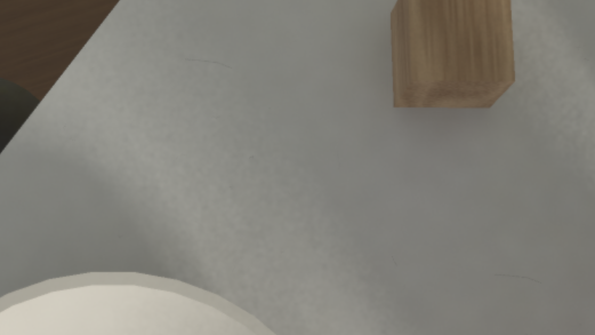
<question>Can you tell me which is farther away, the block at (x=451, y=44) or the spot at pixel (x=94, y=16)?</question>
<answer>The spot at pixel (x=94, y=16), it's more distant.</answer>
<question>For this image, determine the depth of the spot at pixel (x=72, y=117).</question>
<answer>Roughly 0.319 m from the viewpoint.</answer>
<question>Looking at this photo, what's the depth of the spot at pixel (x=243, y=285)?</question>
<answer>Estimated at 0.314 m.</answer>
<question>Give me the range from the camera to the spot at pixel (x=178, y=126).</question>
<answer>Its depth is about 0.321 m.</answer>
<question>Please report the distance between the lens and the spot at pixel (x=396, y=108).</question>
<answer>Its depth is about 0.328 m.</answer>
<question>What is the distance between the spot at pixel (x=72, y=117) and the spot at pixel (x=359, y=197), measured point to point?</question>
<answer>Roughly 0.076 m in a straight line.</answer>
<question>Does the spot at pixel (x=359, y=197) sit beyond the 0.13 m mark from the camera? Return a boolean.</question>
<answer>True</answer>
